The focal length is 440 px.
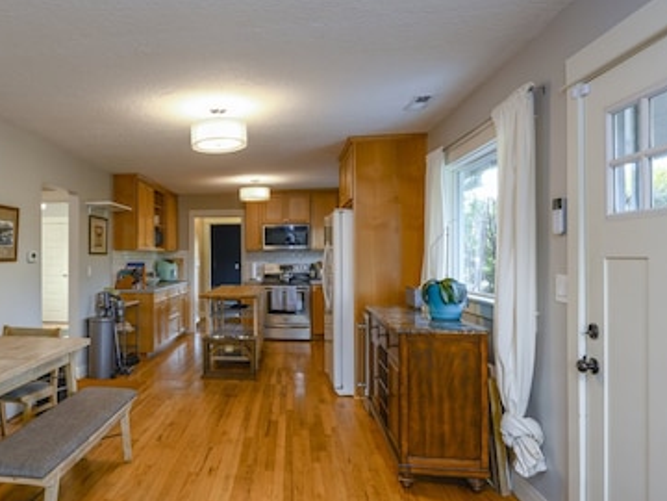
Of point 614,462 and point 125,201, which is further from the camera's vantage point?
point 125,201

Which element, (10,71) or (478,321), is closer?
(10,71)

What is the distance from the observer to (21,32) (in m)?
1.92

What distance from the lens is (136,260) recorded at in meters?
6.02

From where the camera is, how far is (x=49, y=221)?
6.03 m

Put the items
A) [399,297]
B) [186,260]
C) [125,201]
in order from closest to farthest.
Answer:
[399,297] < [125,201] < [186,260]

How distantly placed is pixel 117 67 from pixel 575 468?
3018mm

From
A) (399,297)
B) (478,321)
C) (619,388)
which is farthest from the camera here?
(399,297)

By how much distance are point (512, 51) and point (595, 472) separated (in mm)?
2101

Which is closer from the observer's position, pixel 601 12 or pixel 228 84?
pixel 601 12

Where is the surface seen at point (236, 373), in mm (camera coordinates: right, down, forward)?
(-1138, 1406, 4764)

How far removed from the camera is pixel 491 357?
9.50 ft

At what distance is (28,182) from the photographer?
134 inches

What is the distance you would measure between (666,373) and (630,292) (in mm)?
297

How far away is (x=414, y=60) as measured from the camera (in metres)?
2.67

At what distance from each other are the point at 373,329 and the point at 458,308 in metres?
0.91

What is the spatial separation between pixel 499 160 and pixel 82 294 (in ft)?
13.8

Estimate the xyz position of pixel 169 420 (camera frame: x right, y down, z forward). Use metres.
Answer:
(-1.35, 1.39, 3.30)

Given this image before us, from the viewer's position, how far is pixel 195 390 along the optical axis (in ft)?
13.6

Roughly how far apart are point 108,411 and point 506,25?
9.37 feet

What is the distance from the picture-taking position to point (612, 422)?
1875 millimetres

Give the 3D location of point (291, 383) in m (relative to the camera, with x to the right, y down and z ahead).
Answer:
(-0.49, 1.42, 4.58)

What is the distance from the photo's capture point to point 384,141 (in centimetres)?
420
